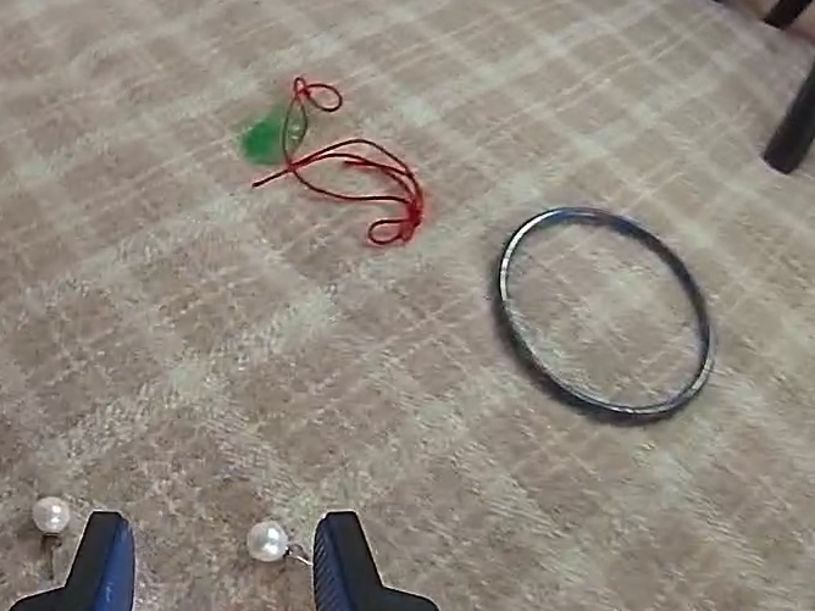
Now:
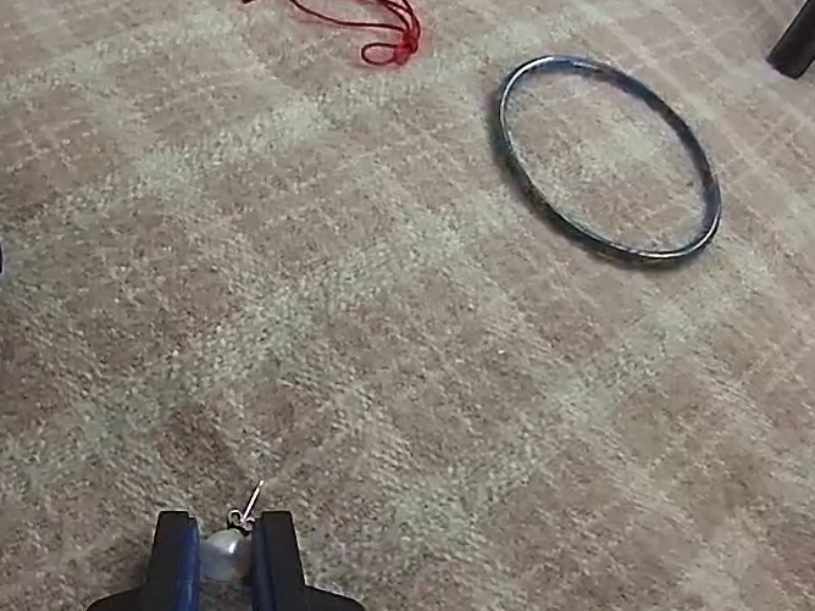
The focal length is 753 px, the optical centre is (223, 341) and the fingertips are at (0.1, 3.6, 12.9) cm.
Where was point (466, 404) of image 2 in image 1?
[473, 582]
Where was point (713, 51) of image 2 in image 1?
[707, 165]
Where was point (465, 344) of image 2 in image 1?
[471, 527]
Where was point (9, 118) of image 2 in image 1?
[45, 330]
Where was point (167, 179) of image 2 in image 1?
[198, 389]
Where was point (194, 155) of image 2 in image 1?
[220, 361]
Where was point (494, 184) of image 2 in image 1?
[496, 360]
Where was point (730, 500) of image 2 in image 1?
out of view
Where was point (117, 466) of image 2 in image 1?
out of view
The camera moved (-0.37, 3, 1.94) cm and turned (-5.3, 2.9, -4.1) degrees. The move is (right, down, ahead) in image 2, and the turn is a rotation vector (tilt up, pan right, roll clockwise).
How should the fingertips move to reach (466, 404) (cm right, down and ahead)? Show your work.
In image 1: (473, 582)
Lens distortion: too large to triangulate
Depth ≈ 14.1 cm
Right of the camera ≈ 4.7 cm
Down from the camera ≈ 1.2 cm
Offset = (right, down, depth) - fingertips = (4.7, 1.2, 14.1) - (0.1, 3.6, 12.9) = (4.6, -2.4, 1.2) cm
Between the fingers? no
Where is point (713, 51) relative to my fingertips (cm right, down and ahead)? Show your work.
In image 1: (707, 165)
Lens distortion: too large to triangulate
Depth ≈ 20.9 cm
Right of the camera ≈ 17.2 cm
Down from the camera ≈ -10.2 cm
Offset = (right, down, depth) - fingertips = (17.2, -10.2, 20.9) - (0.1, 3.6, 12.9) = (17.1, -13.8, 8.0) cm
Between the fingers? no
